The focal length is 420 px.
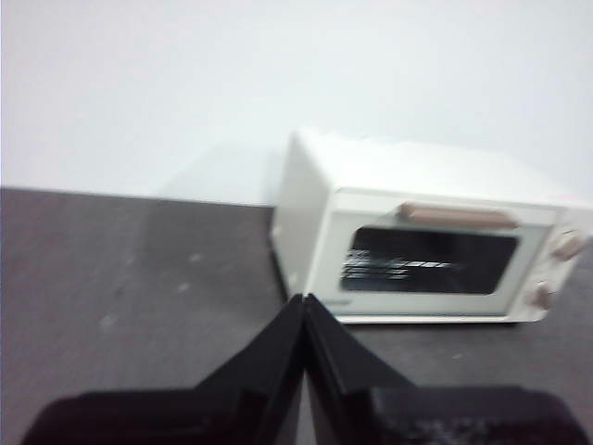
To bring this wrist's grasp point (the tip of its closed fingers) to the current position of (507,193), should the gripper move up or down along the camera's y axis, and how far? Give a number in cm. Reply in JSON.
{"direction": "up", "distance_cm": 6.4}

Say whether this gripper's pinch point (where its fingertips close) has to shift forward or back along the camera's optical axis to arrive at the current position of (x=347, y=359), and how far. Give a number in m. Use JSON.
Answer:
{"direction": "back", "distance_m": 0.034}

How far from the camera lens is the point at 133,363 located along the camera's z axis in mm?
432

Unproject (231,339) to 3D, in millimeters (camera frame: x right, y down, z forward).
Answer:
(-84, 135, 489)

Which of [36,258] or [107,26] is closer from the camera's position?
[36,258]

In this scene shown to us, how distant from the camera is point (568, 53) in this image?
2.745ft

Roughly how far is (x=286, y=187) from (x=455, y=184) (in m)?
0.222

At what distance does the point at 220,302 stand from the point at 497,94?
0.683 m

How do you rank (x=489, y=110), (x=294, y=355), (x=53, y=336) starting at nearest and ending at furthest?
(x=294, y=355), (x=53, y=336), (x=489, y=110)

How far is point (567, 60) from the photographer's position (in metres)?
0.845

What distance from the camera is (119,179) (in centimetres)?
75.2

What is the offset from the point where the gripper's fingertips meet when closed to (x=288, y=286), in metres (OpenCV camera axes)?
(-0.020, 0.052, 0.421)

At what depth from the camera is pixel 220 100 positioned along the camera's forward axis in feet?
2.386

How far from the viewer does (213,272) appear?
23.66 inches

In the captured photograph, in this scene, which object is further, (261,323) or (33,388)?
(261,323)

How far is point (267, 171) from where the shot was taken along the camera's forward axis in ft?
2.675

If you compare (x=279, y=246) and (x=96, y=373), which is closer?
(x=96, y=373)

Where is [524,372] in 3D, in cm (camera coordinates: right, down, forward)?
(28.0, 18.9, 53.6)

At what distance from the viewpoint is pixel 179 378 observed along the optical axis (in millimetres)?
426

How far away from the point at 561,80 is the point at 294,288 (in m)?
0.740

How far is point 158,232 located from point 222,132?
0.216 metres

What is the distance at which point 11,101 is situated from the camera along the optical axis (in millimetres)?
652

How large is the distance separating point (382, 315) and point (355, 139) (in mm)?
239

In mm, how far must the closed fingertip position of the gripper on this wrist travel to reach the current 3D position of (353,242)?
341

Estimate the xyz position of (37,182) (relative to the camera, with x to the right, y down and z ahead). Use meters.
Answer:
(-0.450, -0.069, 0.715)

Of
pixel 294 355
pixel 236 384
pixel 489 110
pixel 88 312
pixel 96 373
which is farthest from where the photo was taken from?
pixel 489 110

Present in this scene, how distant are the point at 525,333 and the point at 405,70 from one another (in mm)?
489
